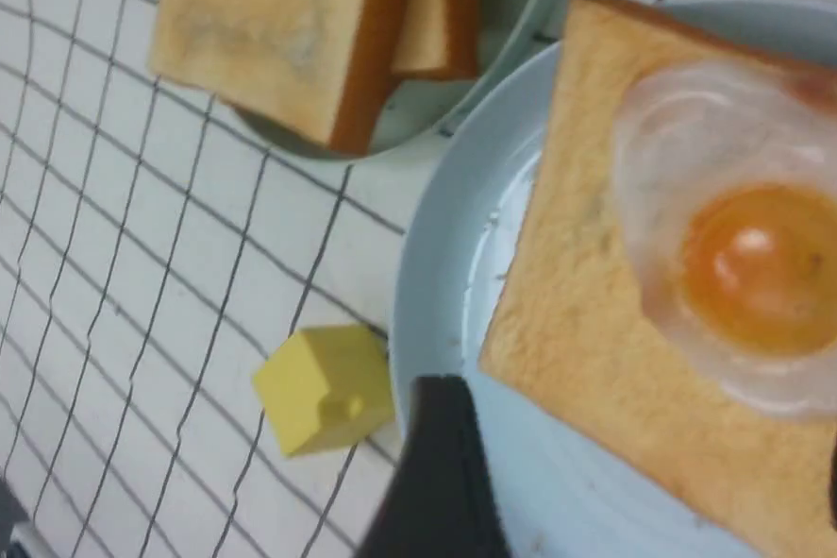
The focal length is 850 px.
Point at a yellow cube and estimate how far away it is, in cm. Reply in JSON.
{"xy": [322, 384], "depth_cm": 29.0}
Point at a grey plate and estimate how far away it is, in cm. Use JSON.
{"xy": [586, 509], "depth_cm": 25.4}
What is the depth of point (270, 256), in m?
0.363
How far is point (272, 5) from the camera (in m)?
0.281
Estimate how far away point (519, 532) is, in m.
0.269
